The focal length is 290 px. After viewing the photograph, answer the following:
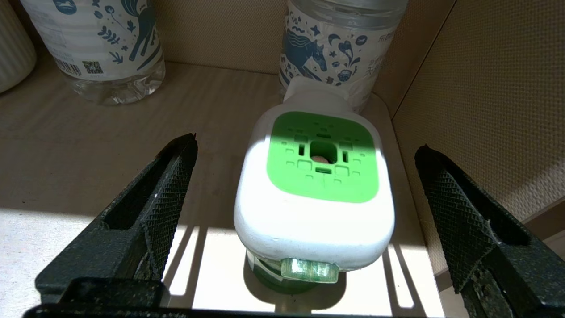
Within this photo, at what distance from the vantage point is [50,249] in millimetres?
141

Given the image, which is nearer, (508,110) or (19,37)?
(508,110)

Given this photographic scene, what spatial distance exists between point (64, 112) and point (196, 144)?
146mm

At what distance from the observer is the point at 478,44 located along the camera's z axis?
0.145 metres

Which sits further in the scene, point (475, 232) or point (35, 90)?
point (35, 90)

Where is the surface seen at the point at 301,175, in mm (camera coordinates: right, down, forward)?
(6, 5, 84)

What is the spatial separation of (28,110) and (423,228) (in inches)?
10.52

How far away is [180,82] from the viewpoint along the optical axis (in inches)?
9.11

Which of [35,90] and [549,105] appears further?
[35,90]

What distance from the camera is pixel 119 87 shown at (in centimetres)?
19.6

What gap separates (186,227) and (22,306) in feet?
0.241

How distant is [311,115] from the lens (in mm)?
99

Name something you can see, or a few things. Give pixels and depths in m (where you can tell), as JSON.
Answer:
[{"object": "water bottle", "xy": [336, 47]}, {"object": "alcove side wall", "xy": [487, 109], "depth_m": 0.135}]

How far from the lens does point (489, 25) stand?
13.9 centimetres

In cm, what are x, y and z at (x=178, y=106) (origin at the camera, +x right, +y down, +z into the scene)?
(-7.7, -3.9, 21.4)

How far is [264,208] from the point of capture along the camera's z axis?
0.264 feet

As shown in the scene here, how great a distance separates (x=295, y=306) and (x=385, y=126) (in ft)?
0.482

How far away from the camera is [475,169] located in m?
0.137
